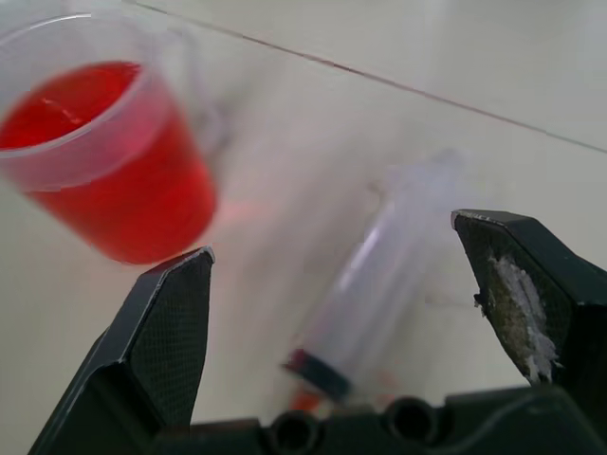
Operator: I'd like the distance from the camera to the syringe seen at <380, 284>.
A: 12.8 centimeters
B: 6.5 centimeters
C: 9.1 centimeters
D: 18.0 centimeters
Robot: D
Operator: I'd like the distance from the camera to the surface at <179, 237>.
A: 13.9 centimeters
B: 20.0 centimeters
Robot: B
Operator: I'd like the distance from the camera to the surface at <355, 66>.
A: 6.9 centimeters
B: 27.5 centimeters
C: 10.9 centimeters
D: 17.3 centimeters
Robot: B
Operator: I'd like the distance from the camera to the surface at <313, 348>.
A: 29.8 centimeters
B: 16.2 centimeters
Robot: B
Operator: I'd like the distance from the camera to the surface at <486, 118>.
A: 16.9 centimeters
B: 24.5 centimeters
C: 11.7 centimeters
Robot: B
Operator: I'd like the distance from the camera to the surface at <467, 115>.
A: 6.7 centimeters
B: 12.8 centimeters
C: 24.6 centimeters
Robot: C
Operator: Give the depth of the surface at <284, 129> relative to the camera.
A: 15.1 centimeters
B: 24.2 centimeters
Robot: B
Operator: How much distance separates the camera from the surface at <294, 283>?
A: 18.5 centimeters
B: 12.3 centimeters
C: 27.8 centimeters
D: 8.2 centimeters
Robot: A
